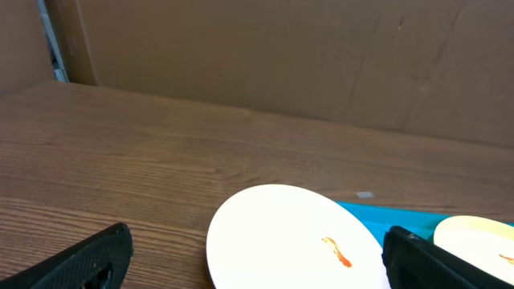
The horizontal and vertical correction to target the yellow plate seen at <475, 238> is 28.4 centimetres right and 18.4 centimetres down.
